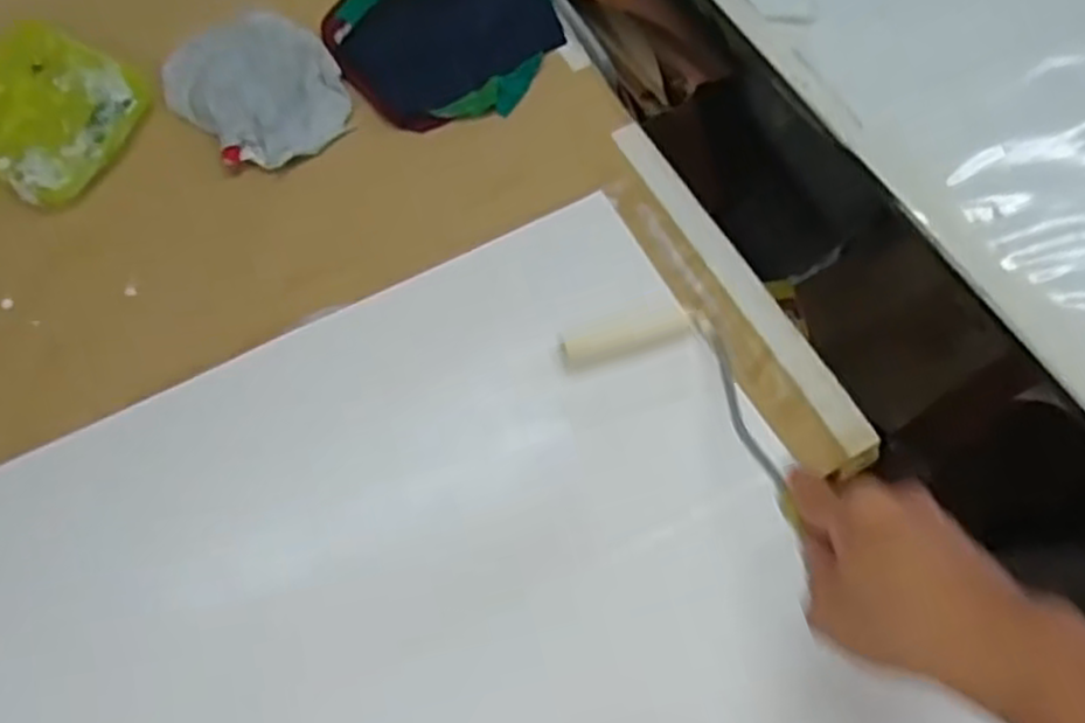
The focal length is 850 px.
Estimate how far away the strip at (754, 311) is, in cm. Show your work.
Opposite edges: (638, 127), (856, 470)
Actual size ≈ 30.1 cm
Size in the image = √((856 − 638)² + (470 − 127)²) = 406 px
Distance from the camera = focal length × actual size ÷ size in the image = 850 × 30.1 ÷ 406 = 63.0 cm
